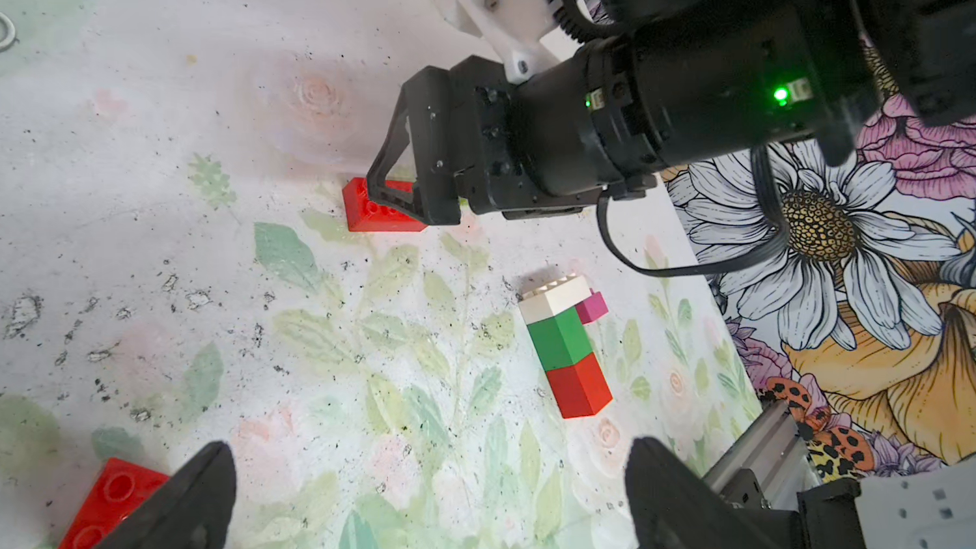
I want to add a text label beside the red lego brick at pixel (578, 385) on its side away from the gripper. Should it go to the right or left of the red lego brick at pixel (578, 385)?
Right
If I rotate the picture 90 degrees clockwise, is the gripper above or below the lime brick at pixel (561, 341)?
Above
